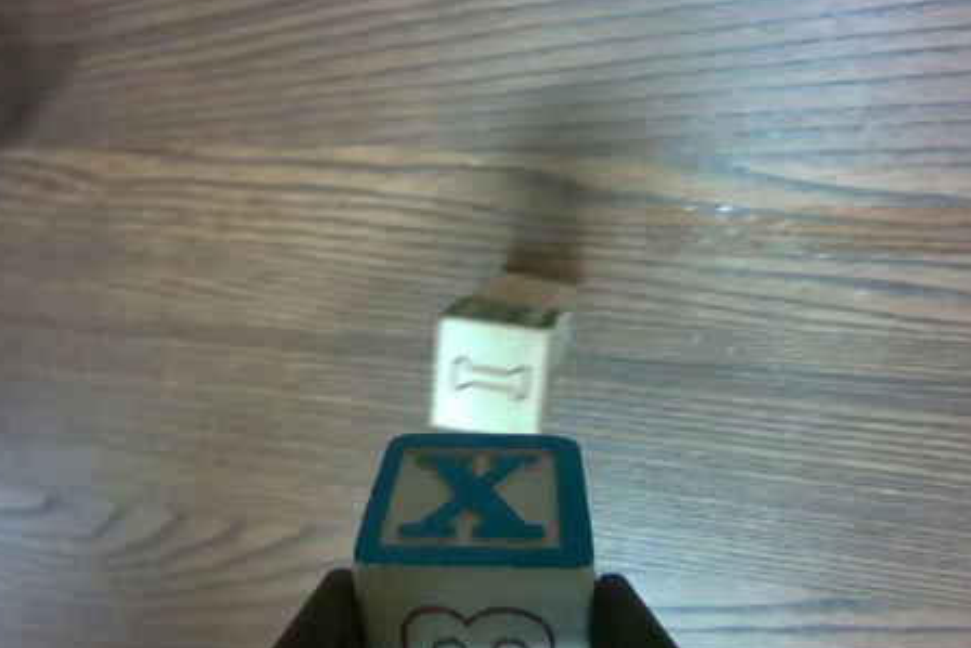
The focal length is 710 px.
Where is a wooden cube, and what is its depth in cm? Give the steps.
Pixel: (475, 542)
Edges: (355, 584), (589, 589)
Apparent size = √((589 - 355)² + (589 - 584)²) = 234 px
True size ≈ 2.7 cm
Distance = focal length · true size / apparent size = 710 · 2.7 / 234 = 8.2 cm
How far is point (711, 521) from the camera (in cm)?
27.7
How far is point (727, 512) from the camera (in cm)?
27.4
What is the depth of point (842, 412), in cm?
25.7
